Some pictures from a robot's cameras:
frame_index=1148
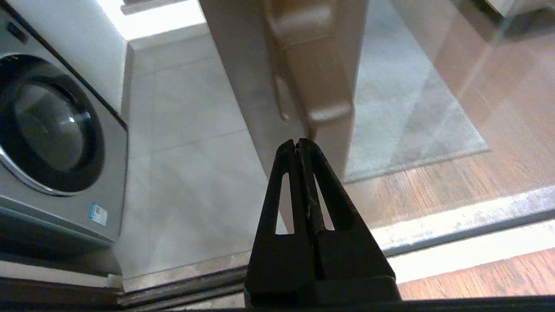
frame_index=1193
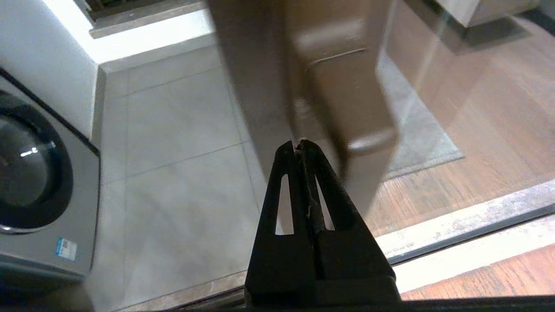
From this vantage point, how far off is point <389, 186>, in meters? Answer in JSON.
{"result_m": 1.11}
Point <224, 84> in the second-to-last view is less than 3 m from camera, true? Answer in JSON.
{"result": true}
